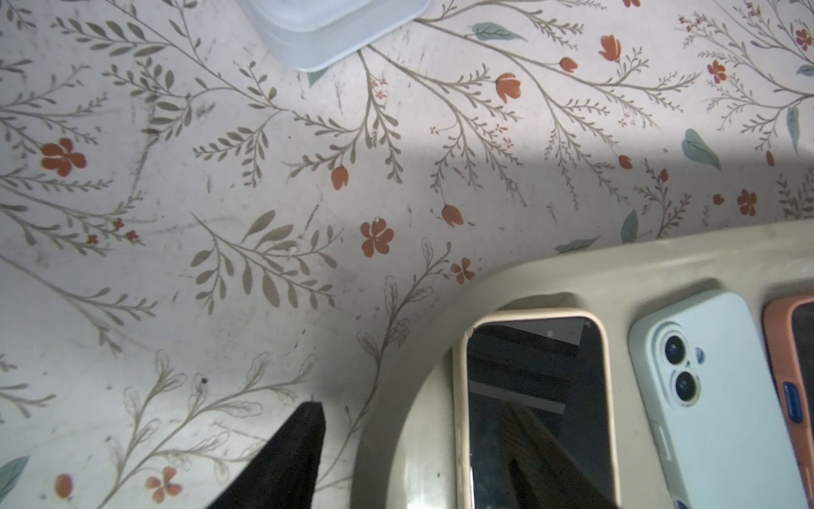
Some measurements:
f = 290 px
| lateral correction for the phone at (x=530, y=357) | right |
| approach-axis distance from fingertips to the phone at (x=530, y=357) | 3.3 centimeters |
